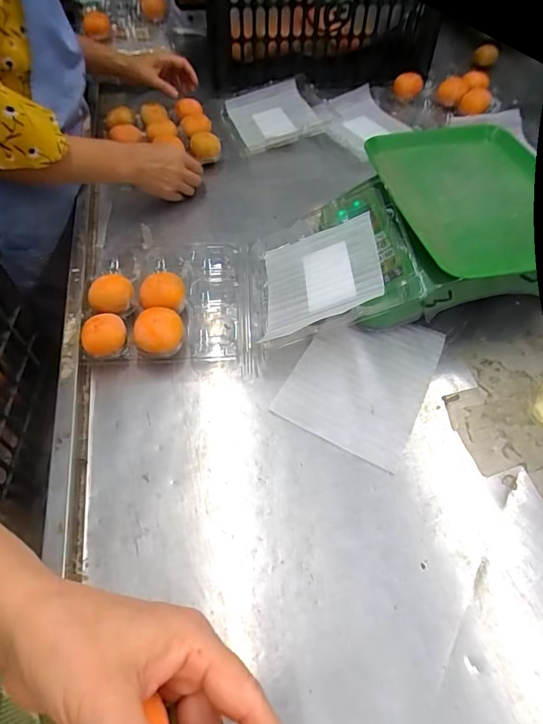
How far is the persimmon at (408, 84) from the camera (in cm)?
100.3
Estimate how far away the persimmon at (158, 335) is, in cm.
54.0
